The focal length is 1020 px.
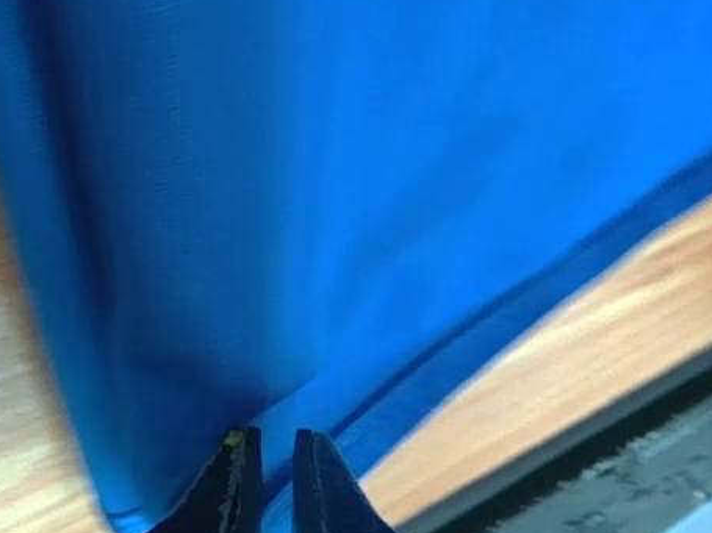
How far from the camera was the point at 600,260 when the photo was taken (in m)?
0.228

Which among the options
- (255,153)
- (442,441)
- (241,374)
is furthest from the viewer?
(442,441)

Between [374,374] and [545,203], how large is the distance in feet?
0.153

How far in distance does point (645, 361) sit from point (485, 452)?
0.227 ft

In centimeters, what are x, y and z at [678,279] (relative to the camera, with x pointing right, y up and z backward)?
(8.7, -0.4, -28.5)

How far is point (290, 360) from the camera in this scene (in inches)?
6.68

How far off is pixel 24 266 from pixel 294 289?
4.8cm

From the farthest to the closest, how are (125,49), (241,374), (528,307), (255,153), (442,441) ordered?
(442,441), (528,307), (241,374), (255,153), (125,49)

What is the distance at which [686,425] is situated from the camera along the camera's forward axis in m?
0.395

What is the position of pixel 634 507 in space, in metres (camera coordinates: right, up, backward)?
(0.112, -0.098, -0.416)

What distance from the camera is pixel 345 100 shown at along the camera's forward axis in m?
0.142

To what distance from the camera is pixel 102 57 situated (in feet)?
0.364

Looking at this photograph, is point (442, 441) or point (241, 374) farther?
point (442, 441)

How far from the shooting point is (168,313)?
0.470 ft

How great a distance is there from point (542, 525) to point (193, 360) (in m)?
0.233

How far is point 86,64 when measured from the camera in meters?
0.111

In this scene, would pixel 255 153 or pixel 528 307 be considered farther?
pixel 528 307

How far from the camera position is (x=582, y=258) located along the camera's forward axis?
224mm

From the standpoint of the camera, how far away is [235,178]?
0.136 metres

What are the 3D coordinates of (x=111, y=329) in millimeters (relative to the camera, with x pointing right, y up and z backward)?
(-34, -9, -139)

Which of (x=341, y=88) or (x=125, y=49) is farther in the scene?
(x=341, y=88)

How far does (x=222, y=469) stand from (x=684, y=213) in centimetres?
15.1

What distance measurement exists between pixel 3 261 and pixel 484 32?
0.078 metres
